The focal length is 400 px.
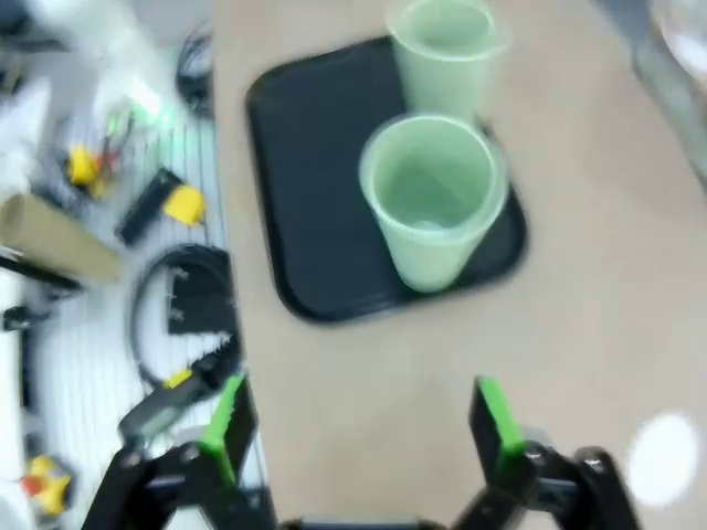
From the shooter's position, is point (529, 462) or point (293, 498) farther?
point (293, 498)

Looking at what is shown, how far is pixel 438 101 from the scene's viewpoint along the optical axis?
1.060ft

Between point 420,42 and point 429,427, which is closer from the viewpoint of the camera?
point 420,42

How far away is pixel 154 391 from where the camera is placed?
50.3 cm

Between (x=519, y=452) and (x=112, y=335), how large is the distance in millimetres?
665

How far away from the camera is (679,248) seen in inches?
13.99

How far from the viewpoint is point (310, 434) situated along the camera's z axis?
0.363 m

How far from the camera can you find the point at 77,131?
72.4cm

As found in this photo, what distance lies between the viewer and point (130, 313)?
58.0 cm

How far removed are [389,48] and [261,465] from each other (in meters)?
0.587

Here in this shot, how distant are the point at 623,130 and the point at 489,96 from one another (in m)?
0.180

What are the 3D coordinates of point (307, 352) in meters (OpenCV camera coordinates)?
(-0.046, 0.075, 0.384)

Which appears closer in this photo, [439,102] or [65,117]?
[439,102]

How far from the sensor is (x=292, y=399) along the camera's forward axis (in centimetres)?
37.4

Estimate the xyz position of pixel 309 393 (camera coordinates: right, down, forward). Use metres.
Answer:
(-0.043, 0.114, 0.374)

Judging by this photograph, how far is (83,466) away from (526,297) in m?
0.726

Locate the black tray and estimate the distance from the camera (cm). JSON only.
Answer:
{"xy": [322, 221], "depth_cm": 41.6}

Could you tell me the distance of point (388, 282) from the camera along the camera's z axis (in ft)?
1.276
